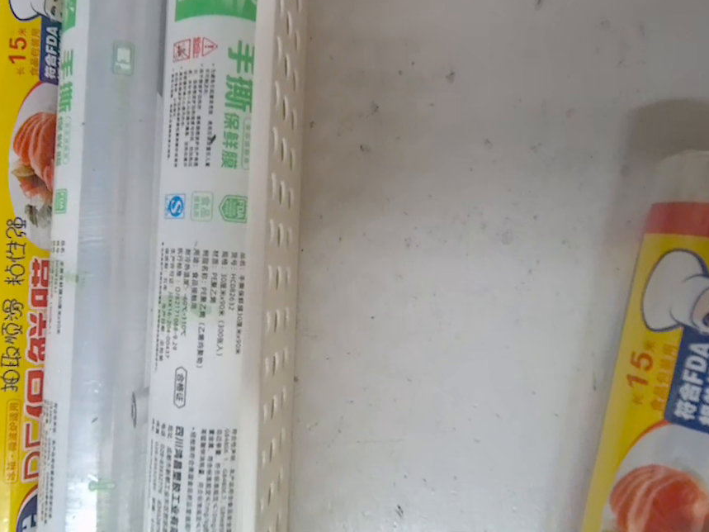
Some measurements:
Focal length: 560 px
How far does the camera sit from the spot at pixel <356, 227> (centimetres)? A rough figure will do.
Approximately 24 cm
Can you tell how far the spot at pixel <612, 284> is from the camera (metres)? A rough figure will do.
Approximately 0.23 m
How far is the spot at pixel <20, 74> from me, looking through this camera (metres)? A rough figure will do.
Approximately 0.22 m
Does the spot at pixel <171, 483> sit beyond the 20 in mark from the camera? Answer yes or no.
No
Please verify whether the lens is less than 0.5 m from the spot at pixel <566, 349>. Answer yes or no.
Yes
